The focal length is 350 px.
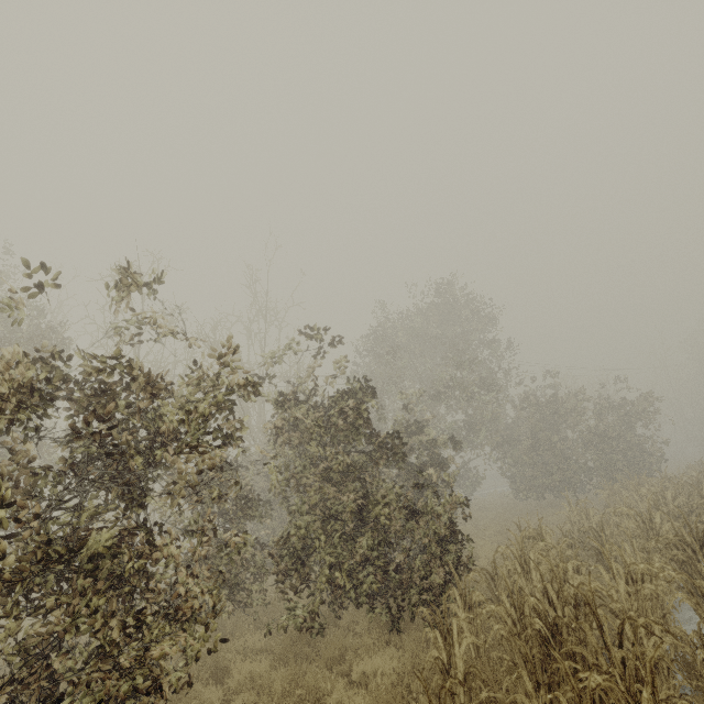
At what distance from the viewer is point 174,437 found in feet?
14.5

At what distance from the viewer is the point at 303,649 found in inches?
265

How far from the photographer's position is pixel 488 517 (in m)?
19.5

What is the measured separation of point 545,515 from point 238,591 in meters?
13.4

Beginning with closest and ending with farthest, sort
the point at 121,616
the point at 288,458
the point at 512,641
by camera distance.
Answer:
1. the point at 121,616
2. the point at 512,641
3. the point at 288,458

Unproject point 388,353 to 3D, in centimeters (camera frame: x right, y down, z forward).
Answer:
(187, 8, 1783)

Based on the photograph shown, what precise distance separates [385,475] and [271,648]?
222 inches

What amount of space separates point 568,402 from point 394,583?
52.3 ft

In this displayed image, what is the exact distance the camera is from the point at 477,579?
941 cm

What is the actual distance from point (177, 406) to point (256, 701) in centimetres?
476

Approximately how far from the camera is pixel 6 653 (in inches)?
144

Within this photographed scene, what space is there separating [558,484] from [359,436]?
1565cm

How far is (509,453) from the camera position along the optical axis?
21984 mm

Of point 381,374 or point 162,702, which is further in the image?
point 381,374

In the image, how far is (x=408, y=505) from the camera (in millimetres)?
7180

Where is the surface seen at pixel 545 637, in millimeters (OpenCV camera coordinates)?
(2408, 3561, 4391)

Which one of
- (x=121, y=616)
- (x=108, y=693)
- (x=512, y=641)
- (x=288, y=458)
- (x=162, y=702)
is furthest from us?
(x=288, y=458)

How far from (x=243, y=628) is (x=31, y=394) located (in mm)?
7488

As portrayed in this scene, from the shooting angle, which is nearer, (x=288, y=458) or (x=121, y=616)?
(x=121, y=616)

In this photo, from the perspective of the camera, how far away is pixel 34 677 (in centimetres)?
343

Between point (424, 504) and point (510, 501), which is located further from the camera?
point (510, 501)

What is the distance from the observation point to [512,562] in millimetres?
6488

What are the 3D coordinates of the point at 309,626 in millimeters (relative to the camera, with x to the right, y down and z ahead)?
(-783, 5074, 6508)
